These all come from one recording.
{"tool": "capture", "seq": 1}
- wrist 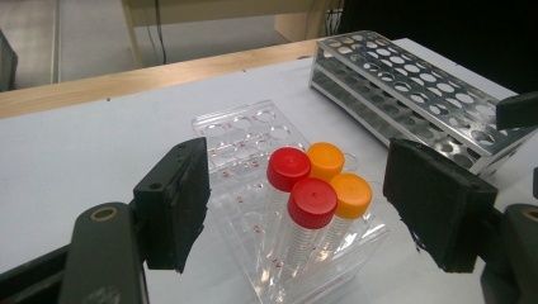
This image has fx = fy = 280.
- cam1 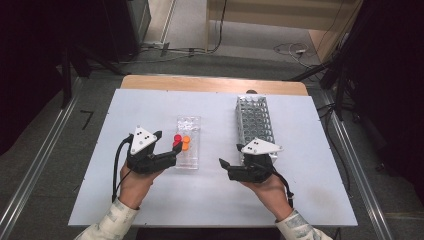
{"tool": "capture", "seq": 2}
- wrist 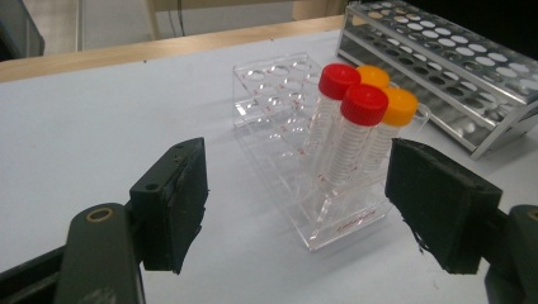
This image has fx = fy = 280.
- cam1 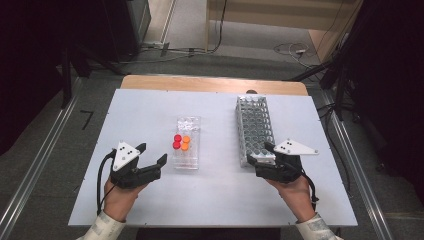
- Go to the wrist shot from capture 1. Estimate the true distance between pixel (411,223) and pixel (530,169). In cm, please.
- around 36.4 centimetres
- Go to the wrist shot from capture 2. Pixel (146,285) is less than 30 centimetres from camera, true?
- yes
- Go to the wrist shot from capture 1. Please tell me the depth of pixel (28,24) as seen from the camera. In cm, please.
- around 209.5 centimetres
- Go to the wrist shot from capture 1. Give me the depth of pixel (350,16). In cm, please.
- around 146.3 centimetres
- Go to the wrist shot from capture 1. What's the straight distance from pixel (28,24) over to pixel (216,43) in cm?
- around 144.2 centimetres
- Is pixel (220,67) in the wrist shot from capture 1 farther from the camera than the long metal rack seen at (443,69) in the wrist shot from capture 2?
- yes
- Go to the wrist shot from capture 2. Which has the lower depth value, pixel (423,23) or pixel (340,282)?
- pixel (340,282)
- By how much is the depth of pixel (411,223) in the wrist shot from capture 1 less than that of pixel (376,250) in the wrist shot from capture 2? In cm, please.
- 12.3 centimetres
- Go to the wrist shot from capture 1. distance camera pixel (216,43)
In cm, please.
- around 210.7 centimetres
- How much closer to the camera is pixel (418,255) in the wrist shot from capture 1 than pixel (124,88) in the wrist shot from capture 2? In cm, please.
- 9.2 centimetres
